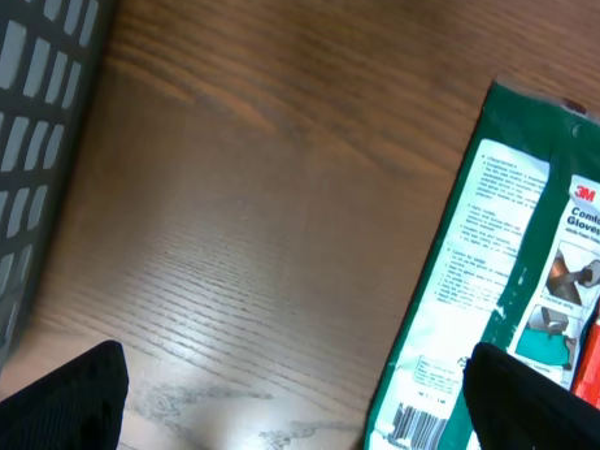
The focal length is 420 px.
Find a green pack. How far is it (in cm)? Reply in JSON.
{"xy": [553, 182], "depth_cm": 29.1}
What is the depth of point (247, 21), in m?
0.284
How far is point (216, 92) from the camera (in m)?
0.288
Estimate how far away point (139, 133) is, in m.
0.288
